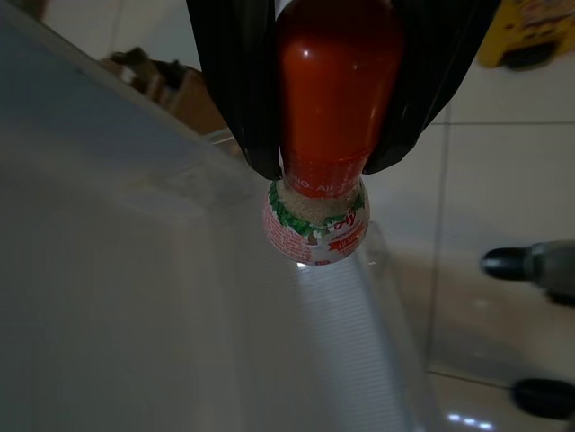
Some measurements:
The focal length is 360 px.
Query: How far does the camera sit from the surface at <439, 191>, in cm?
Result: I'd estimate 80.8 cm.
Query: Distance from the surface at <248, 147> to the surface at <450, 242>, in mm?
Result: Estimated: 802 mm.
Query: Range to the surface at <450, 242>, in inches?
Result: Somewhere near 31.0 in.
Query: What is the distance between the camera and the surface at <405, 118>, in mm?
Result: Roughly 72 mm.
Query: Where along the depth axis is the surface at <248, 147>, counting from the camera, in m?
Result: 0.079 m or so.
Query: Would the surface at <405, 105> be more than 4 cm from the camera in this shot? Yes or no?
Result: Yes
